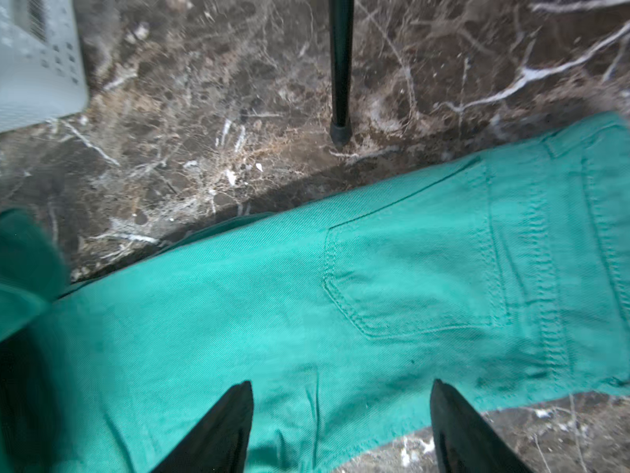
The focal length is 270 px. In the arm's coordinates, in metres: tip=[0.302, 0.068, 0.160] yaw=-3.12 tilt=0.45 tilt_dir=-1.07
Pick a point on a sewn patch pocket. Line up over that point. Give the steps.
Sewn patch pocket: pixel (411, 274)
Where the gripper would land: (374, 293)
Gap right in the image ≈ 0.030 m
Gap up in the image ≈ 0.016 m
Image right, in the arm's axes = (cos(yaw), sin(yaw)) = (cos(-3.12), sin(-3.12)) = (-1.000, -0.022)
Image up, in the arm's axes = (-sin(yaw), cos(yaw)) = (0.022, -1.000)
Move = gap right × image right + gap up × image up = 0.030 × (-1.000, -0.022) + 0.016 × (0.022, -1.000) = (-0.030, -0.017) m
Goal = tip + move = (0.302, 0.068) + (-0.030, -0.017) = (0.272, 0.051) m
Length of the move = √((-0.030)² + (-0.017)²) = 0.034 m
Lined up to begin with (within 0.02 m)? 0.034 ≥ 0.02, so no
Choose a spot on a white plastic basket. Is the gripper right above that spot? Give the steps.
White plastic basket: pixel (25, 86)
Where the gripper would land: (374, 293)
Gap right in the image ≈ -0.286 m
Gap up in the image ≈ 0.162 m
Image right, in the arm's axes = (cos(yaw), sin(yaw)) = (cos(-3.12), sin(-3.12)) = (-1.000, -0.022)
Image up, in the arm's axes = (-sin(yaw), cos(yaw)) = (0.022, -1.000)
Move = gap right × image right + gap up × image up = -0.286 × (-1.000, -0.022) + 0.162 × (0.022, -1.000) = (0.290, -0.156) m
Goal = tip + move = (0.302, 0.068) + (0.290, -0.156) = (0.592, -0.088) m
Length of the move = √(0.290² + (-0.156)²) = 0.329 m
Lined up (within 0.02 m)? 0.329 ≥ 0.02, so no
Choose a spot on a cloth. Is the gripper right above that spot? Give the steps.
Cloth: pixel (482, 273)
Where the gripper would land: (374, 293)
Gap right in the image ≈ 0.080 m
Gap up in the image ≈ 0.023 m
Image right, in the arm's axes = (cos(yaw), sin(yaw)) = (cos(-3.12), sin(-3.12)) = (-1.000, -0.022)
Image up, in the arm's axes = (-sin(yaw), cos(yaw)) = (0.022, -1.000)
Move = gap right × image right + gap up × image up = 0.080 × (-1.000, -0.022) + 0.023 × (0.022, -1.000) = (-0.079, -0.025) m
Goal = tip + move = (0.302, 0.068) + (-0.079, -0.025) = (0.223, 0.043) m
Length of the move = √((-0.079)² + (-0.025)²) = 0.083 m
Lined up (within 0.02 m)? 0.083 ≥ 0.02, so no
